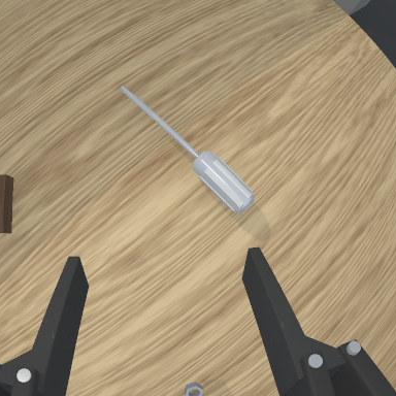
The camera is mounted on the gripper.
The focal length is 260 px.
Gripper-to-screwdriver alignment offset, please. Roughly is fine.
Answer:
right by 3 centimeters, up by 2 centimeters
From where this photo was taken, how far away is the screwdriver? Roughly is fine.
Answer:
17 centimeters
